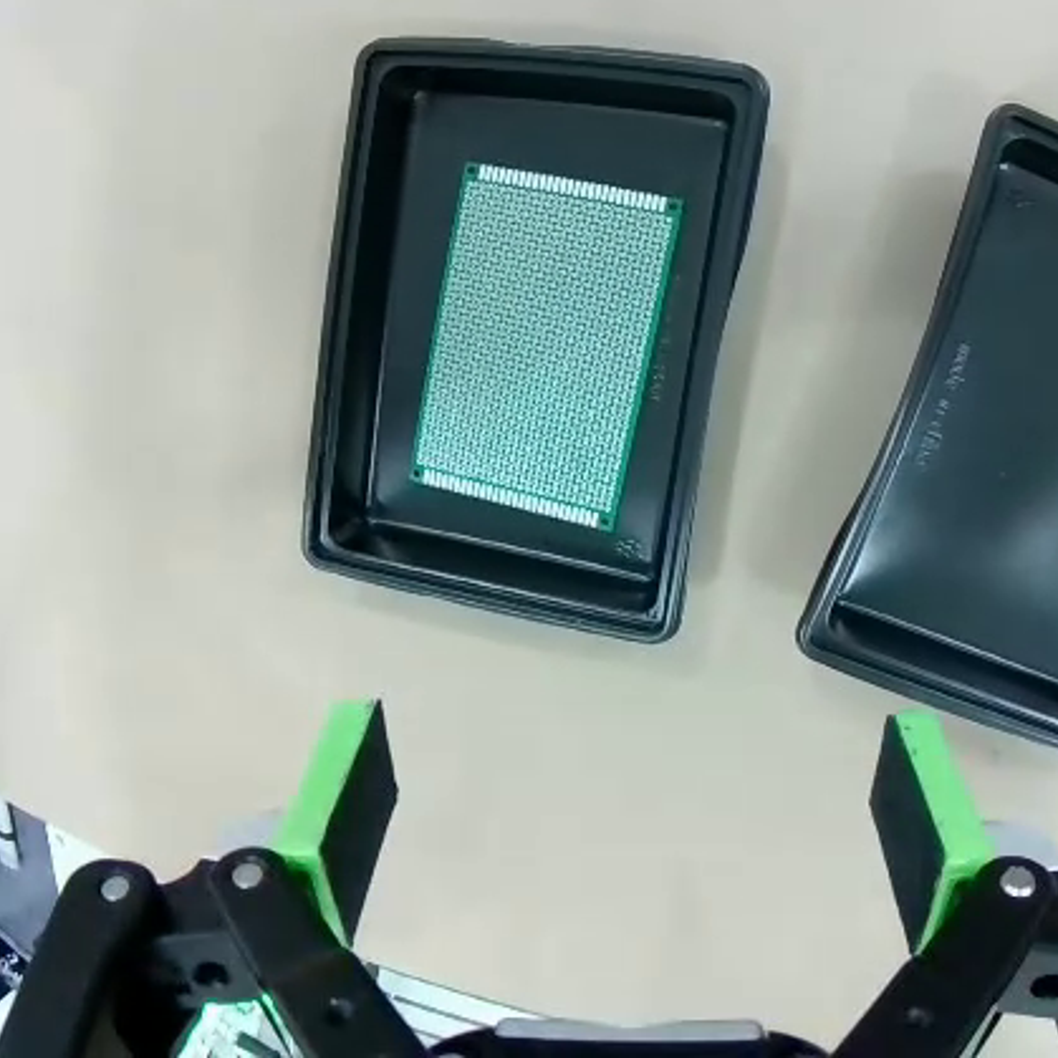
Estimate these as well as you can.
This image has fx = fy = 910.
viewer distance to the tray (cm): 32.2
the tray size along longest axis (cm): 18.9
